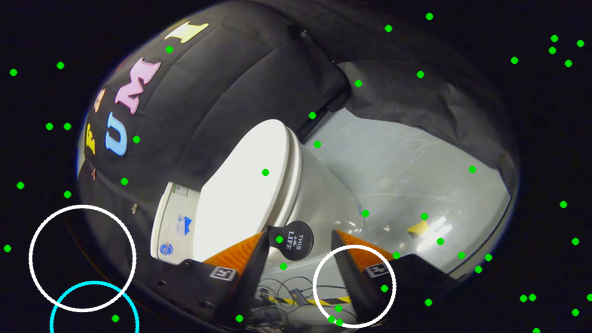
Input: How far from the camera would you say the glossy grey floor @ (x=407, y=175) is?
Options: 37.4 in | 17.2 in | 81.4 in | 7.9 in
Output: 17.2 in
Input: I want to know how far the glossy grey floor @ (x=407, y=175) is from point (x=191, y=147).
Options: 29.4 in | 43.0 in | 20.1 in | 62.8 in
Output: 43.0 in
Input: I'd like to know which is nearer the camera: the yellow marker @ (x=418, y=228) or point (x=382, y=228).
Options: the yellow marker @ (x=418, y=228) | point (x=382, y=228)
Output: the yellow marker @ (x=418, y=228)
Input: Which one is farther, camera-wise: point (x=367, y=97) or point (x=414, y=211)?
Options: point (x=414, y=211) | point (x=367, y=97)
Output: point (x=367, y=97)
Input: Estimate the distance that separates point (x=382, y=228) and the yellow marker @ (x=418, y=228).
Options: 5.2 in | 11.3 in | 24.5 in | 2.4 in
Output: 5.2 in
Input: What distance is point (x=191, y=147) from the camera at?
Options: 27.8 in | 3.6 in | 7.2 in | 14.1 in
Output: 27.8 in
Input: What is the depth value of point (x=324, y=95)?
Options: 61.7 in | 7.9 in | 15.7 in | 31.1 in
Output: 31.1 in
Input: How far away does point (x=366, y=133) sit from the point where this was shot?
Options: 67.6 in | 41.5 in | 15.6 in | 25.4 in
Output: 25.4 in
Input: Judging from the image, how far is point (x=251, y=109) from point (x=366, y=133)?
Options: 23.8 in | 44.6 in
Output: 23.8 in
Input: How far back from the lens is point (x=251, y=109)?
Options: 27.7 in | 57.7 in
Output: 27.7 in
